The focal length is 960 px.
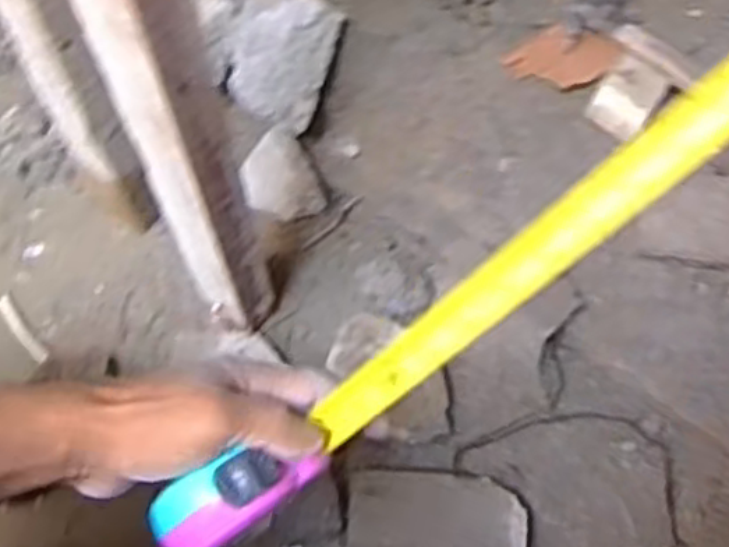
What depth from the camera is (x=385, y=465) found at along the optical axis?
0.810 metres

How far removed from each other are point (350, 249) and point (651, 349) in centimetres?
27.9

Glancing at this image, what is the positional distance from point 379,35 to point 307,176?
0.155 meters

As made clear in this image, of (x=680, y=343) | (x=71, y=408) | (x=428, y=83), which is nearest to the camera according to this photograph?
(x=71, y=408)

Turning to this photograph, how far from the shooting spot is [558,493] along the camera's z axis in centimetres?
79.3

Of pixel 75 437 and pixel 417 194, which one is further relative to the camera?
pixel 417 194

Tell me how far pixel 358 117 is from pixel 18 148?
1.119 ft

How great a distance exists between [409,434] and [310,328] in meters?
0.133

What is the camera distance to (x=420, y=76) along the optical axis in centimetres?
89.7

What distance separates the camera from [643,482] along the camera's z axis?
2.584 ft

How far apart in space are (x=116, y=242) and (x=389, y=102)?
291mm

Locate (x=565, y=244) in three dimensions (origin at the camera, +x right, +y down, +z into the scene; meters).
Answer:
(0.092, -0.013, 0.436)

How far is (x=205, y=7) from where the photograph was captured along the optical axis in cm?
84.8

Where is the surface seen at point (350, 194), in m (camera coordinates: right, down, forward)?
(-0.013, -0.075, 0.903)

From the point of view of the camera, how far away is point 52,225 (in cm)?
92.3

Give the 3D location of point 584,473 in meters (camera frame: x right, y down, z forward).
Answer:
(0.181, 0.164, 0.795)

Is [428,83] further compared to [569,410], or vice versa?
[428,83]

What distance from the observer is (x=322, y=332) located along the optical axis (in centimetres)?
85.7

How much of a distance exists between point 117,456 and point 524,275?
0.700 feet

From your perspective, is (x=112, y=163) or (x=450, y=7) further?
(x=450, y=7)

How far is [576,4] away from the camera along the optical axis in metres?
0.899

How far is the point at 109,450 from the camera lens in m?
0.466

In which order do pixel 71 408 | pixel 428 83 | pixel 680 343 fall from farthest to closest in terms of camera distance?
pixel 428 83
pixel 680 343
pixel 71 408
